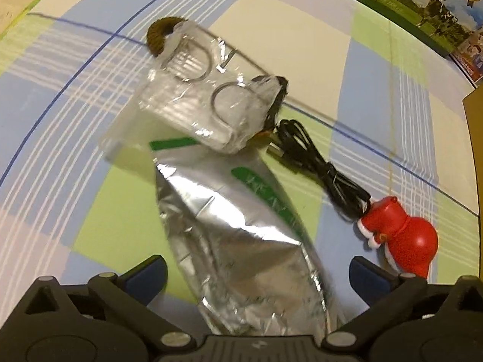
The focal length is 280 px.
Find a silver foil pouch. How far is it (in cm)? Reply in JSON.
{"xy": [241, 245], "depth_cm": 13.4}
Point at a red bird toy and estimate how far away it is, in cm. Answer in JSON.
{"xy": [409, 239], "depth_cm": 18.5}
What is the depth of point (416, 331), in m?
0.057
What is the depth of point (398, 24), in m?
0.415
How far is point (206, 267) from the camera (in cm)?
13.6
